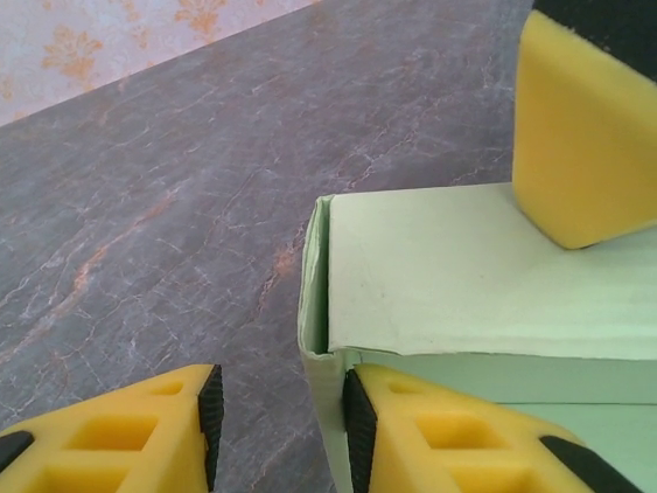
- hand-frame displacement to the nearly formed paper box at (435, 284): 2.7 cm right, 2.5 cm up, 0.0 cm forward
